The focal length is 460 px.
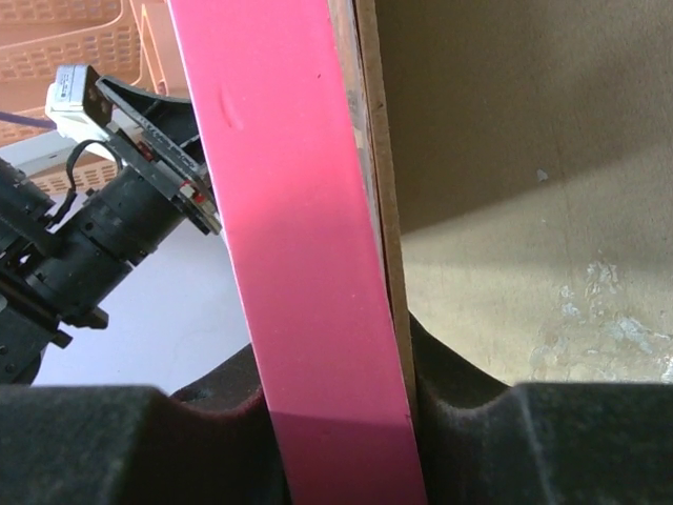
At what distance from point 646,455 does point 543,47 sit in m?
0.163

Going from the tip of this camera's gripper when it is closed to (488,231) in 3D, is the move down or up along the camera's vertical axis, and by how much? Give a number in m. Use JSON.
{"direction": "up", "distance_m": 0.027}

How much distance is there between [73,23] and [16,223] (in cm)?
50.4

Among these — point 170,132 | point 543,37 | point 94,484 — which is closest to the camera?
point 94,484

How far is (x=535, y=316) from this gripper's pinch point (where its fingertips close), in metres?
0.100

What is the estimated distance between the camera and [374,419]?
6.7cm

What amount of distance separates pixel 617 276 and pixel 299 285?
0.142 metres

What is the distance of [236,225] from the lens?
0.064 m

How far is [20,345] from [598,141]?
34.4cm

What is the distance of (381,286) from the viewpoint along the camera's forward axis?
65mm

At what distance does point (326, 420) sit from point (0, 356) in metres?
0.315

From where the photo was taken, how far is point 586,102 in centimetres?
15.0

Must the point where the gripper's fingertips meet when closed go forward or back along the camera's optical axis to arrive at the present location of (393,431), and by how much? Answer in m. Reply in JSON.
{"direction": "back", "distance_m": 0.082}

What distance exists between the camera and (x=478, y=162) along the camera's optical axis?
0.203 m

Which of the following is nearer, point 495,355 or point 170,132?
point 495,355

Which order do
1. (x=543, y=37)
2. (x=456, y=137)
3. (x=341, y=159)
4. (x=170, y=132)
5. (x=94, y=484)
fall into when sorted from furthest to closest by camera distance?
(x=170, y=132) → (x=456, y=137) → (x=543, y=37) → (x=341, y=159) → (x=94, y=484)

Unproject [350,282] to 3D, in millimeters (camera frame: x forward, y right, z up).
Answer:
(65, 2, -4)

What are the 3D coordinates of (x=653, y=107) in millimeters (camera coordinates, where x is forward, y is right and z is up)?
(133, 95, 43)

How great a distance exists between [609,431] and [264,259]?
0.046 m

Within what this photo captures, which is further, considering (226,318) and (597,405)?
(226,318)

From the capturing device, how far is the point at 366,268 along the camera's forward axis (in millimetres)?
65

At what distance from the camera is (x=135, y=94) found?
0.994 feet

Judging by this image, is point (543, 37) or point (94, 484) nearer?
point (94, 484)

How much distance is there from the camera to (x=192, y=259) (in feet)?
2.437

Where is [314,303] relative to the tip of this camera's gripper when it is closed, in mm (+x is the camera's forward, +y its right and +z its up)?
(-84, -7, 10)

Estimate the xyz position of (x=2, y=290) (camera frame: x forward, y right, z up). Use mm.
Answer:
(299, -215, -25)

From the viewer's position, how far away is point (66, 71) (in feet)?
0.997
